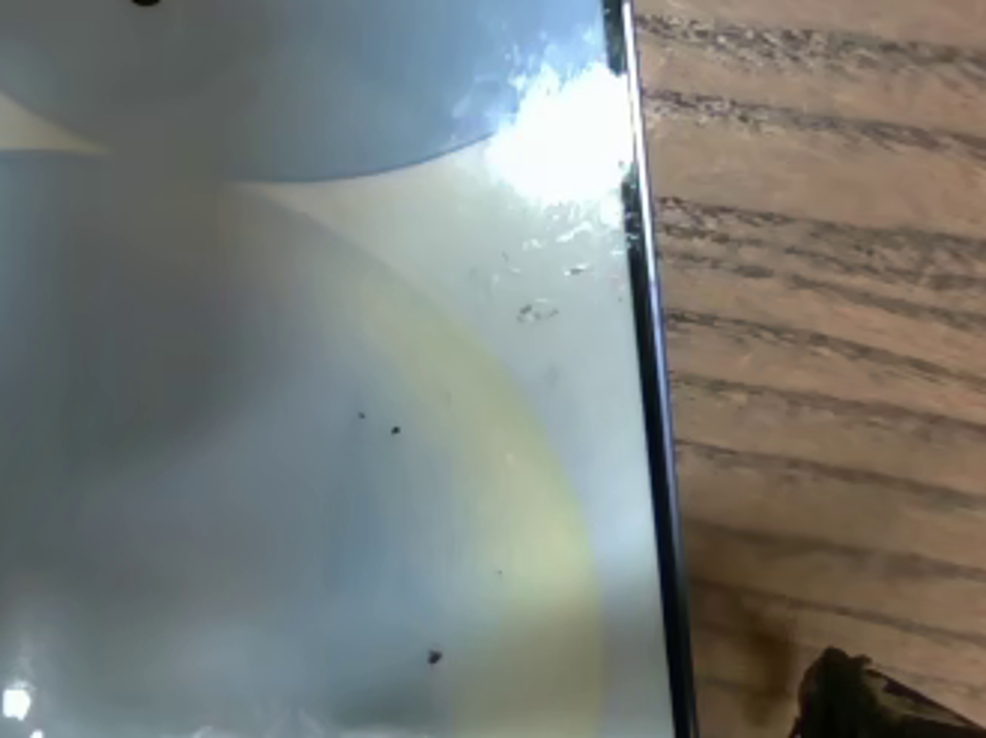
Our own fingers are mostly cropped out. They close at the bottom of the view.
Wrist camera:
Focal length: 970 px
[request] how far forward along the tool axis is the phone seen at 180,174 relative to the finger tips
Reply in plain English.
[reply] The fingertips would draw level with the phone seen at 180,174 after a forward move of 0.5 in.
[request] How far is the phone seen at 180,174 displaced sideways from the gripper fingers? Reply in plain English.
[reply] The lateral move that lines the hand up with the phone seen at 180,174 is 0.6 in to the left.
